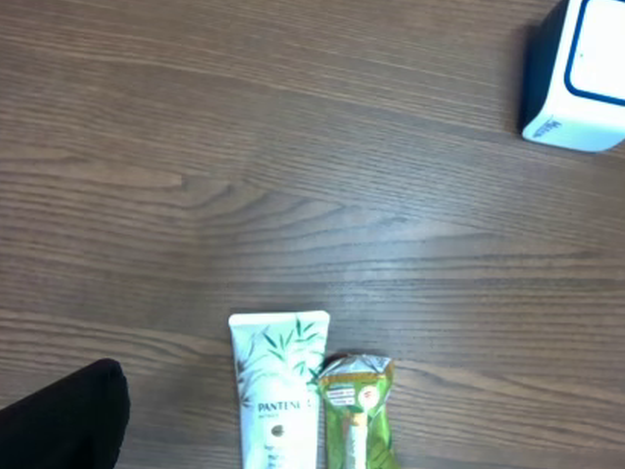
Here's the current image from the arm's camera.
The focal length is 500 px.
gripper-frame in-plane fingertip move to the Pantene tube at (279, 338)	left 3.0 inches and down 7.1 inches
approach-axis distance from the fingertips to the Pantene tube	8.9 inches
